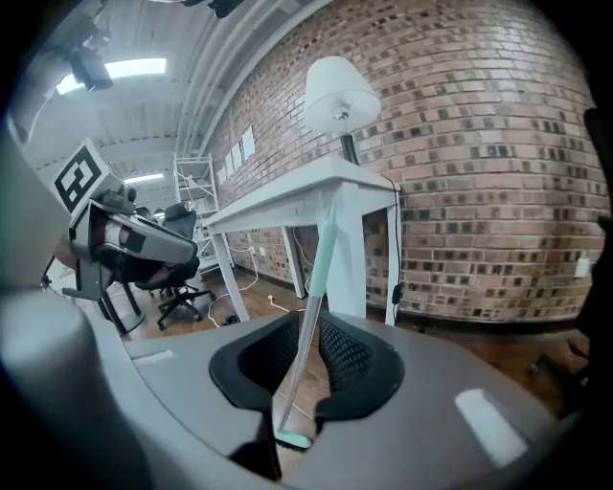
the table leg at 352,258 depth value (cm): 18
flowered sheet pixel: can't see any flowered sheet
